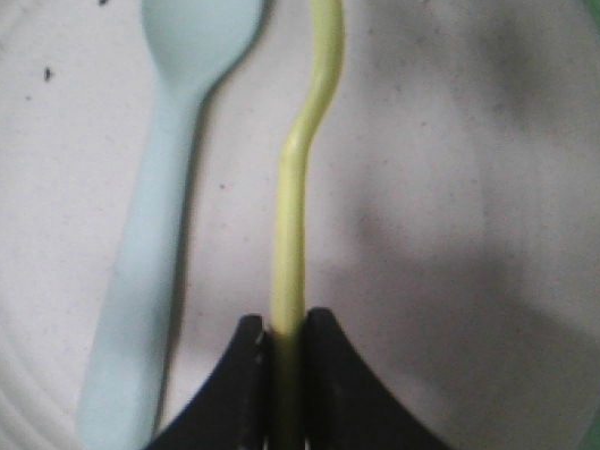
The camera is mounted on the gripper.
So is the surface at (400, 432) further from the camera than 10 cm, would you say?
Nope
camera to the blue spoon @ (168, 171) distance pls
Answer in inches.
5.6 in
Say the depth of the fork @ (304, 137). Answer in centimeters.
11.4 cm
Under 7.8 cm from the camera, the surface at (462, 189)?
Nope
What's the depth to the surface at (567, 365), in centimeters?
13.0 cm
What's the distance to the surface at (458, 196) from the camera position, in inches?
5.6 in
